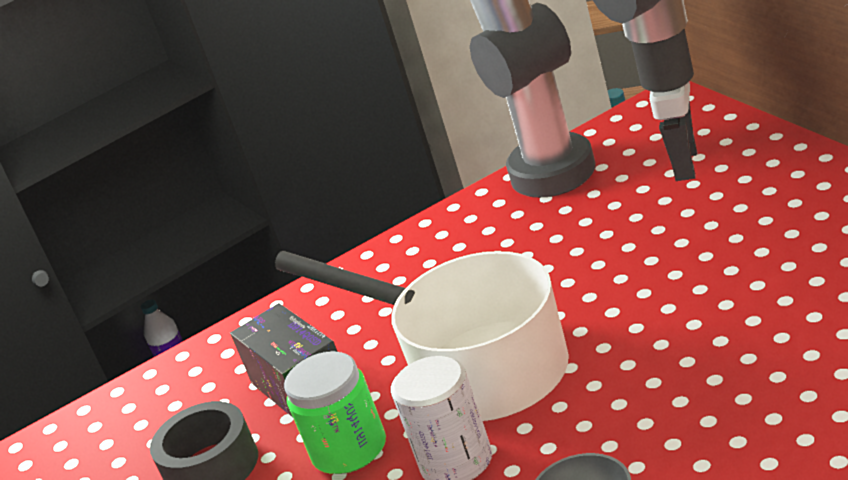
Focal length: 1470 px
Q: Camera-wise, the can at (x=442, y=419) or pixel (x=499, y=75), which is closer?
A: the can at (x=442, y=419)
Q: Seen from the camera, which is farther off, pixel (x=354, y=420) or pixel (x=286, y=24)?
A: pixel (x=286, y=24)
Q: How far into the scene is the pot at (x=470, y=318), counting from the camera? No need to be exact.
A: 5ft
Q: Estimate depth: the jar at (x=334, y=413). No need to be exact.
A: 5ft
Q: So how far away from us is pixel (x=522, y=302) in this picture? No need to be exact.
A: 5ft
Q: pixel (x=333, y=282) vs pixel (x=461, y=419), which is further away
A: pixel (x=333, y=282)
